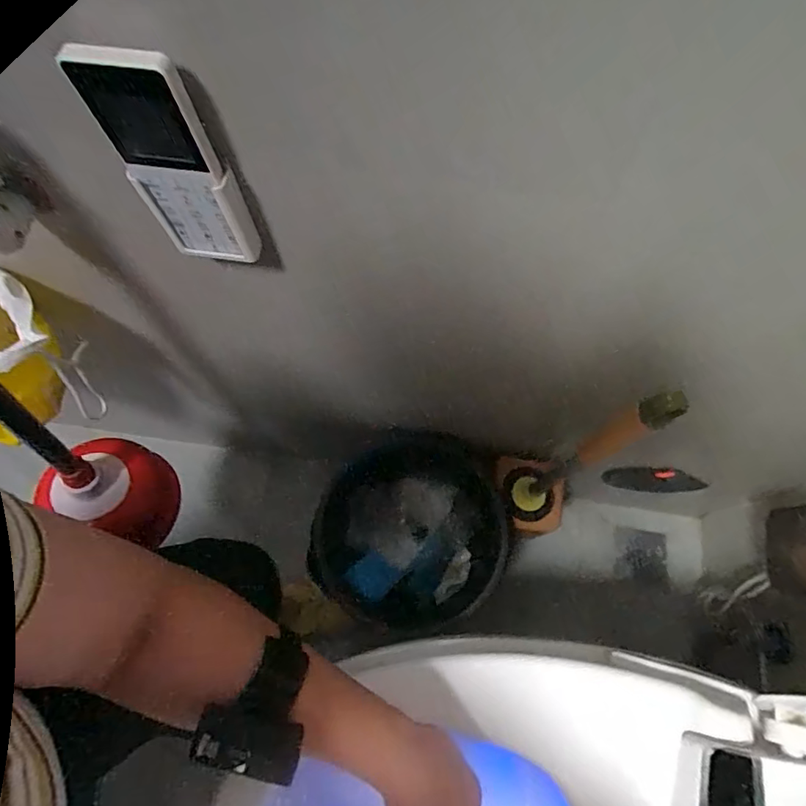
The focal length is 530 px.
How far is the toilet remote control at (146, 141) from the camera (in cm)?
31.6
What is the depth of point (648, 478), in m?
0.790
